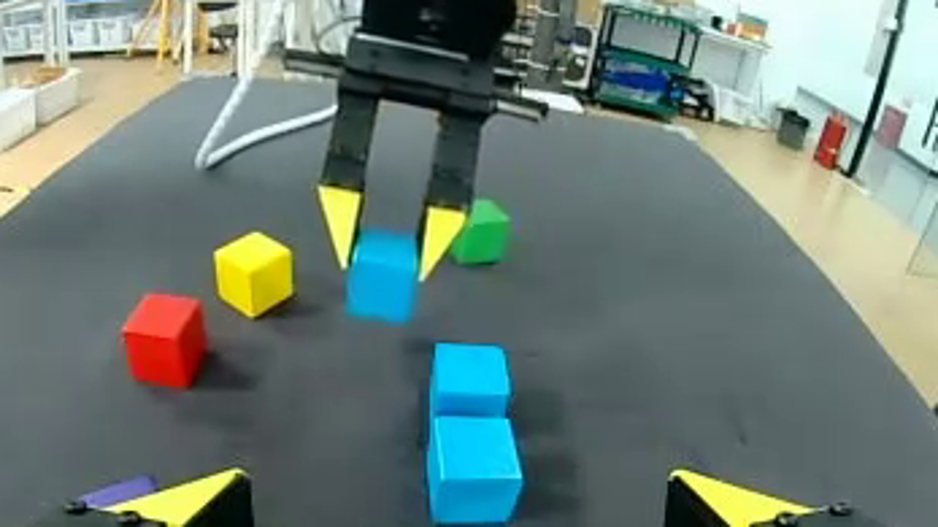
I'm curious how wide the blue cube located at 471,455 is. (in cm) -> The blue cube located at 471,455: about 3.2 centimetres.
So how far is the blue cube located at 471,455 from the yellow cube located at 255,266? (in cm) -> Somewhere around 15.1 centimetres.
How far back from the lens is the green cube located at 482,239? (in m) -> Close to 0.355 metres.
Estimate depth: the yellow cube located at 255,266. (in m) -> Somewhere near 0.274 metres.
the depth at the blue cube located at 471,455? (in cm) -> Close to 19.8 centimetres.
